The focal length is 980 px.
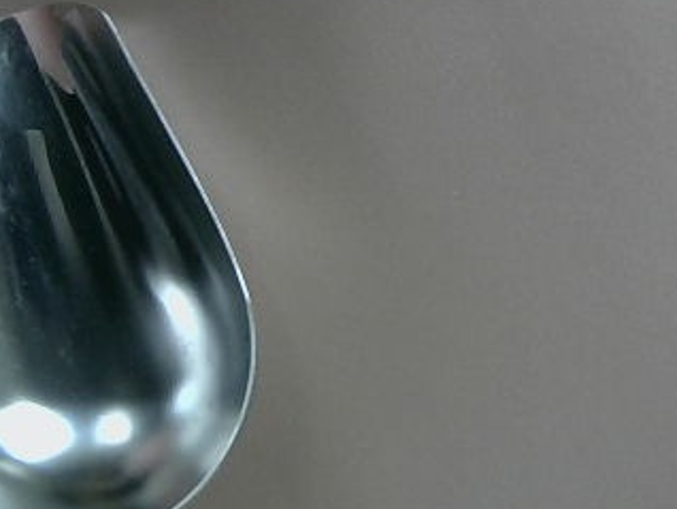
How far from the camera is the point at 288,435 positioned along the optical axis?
11.75 inches

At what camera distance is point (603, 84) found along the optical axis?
0.28 meters

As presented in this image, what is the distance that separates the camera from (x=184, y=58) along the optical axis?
0.29m

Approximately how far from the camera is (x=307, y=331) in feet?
0.96

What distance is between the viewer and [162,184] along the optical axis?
0.881 ft

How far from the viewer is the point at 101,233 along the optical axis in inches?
10.69

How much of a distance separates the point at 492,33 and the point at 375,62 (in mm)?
35

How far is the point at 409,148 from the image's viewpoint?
0.28m

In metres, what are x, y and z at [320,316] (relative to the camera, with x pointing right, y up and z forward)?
(-0.005, -0.018, 0.293)

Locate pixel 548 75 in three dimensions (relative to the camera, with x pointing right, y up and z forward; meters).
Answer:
(0.061, 0.052, 0.278)

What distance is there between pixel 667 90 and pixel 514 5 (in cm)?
5.1

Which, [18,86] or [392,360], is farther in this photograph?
[392,360]

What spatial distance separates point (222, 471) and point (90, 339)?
0.196ft

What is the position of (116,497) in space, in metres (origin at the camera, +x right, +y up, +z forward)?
(-0.056, -0.062, 0.266)

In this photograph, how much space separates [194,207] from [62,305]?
44 mm

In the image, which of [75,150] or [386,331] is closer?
[75,150]

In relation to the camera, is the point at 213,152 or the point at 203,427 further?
the point at 213,152

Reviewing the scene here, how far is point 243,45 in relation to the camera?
284mm

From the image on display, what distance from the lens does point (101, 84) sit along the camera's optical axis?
10.68 inches

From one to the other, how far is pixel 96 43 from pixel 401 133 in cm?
8.7

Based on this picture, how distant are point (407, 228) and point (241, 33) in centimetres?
7.4
